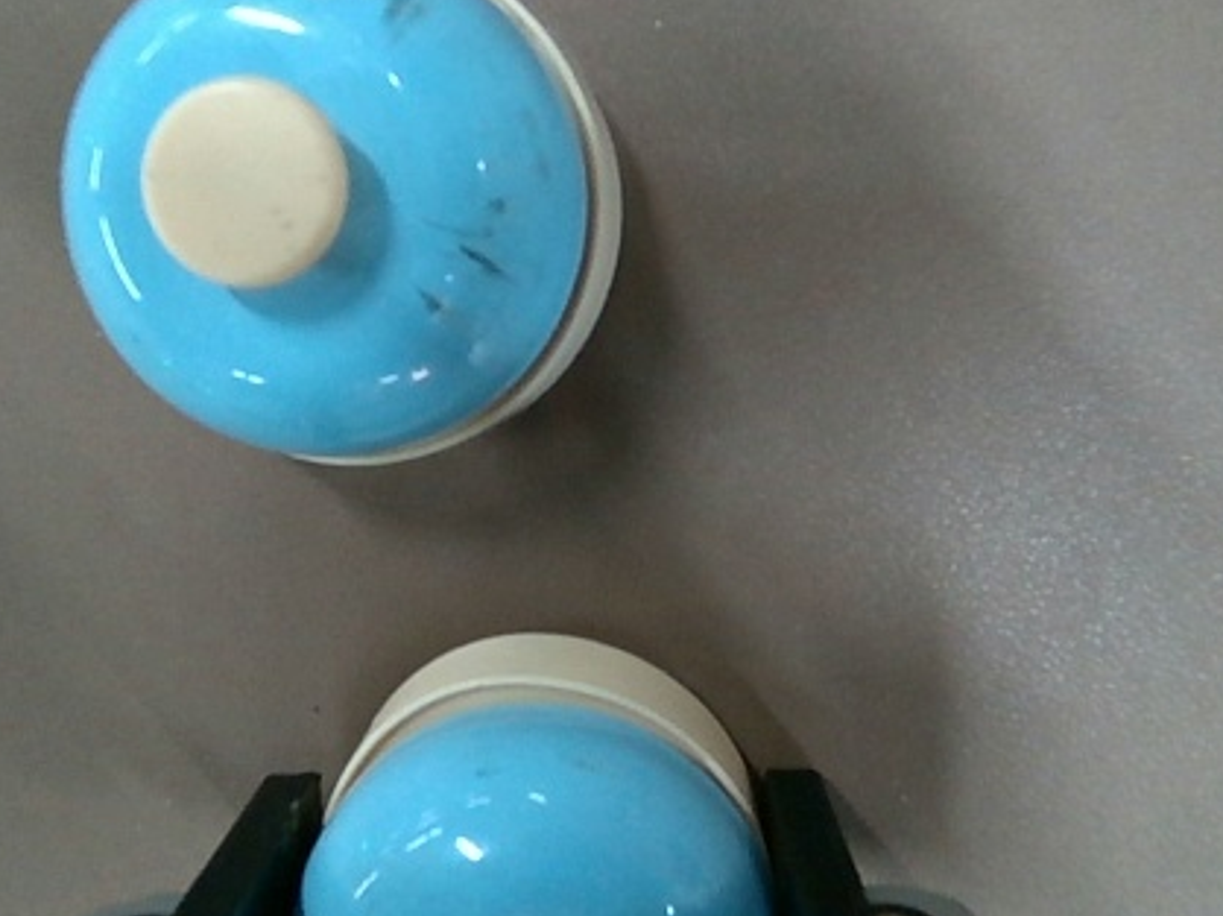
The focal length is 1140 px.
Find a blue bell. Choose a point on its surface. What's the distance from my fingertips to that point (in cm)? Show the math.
Where the fingertips would meet: at (541, 818), depth ≈ 16.4 cm
Blue bell: at (539, 870), depth ≈ 12.0 cm
Ahead = object depth - fingertip depth = 12.0 - 16.4 = -4.4 cm
Right of the fingertips ≈ 0.3 cm
Down from the fingertips ≈ -1.0 cm
Distance = √(ahead² + right² + down²) = √((-4.4)² + 0.3² + (-1.0)²) = 4.5 cm
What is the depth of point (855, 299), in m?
0.14
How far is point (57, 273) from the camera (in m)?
0.15
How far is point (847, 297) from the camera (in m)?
0.14
